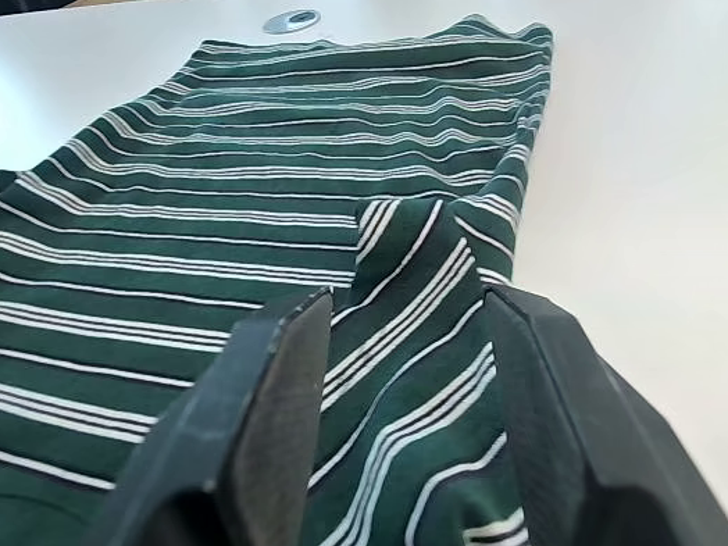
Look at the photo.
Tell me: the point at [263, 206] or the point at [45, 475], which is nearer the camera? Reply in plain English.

the point at [45, 475]

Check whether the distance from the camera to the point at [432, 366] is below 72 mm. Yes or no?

no

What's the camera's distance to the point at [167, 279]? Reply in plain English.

Somewhere near 205 mm.

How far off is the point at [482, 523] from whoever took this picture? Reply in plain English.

Looks like 101 mm.

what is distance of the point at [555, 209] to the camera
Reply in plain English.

186 mm.

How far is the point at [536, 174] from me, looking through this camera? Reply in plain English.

About 203 mm.

